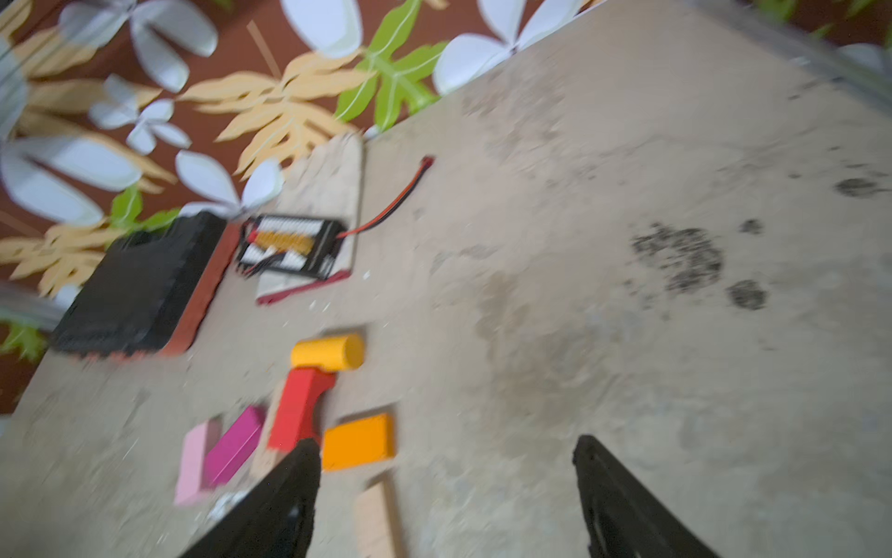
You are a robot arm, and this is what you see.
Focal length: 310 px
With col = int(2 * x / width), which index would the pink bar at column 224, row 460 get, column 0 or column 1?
column 0

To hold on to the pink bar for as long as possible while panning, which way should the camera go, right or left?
left

